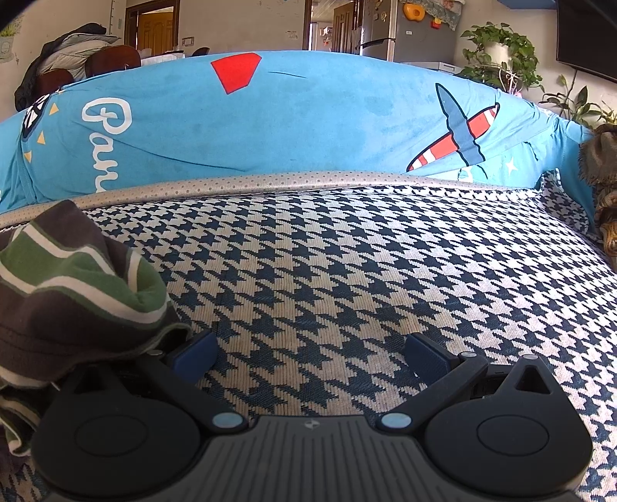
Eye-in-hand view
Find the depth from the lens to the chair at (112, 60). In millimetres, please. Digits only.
923
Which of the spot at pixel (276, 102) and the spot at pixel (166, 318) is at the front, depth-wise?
spot at pixel (166, 318)
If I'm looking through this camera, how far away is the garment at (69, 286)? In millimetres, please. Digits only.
85
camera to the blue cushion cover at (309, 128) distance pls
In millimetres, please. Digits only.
311
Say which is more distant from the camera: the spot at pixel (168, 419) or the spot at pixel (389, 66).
spot at pixel (389, 66)
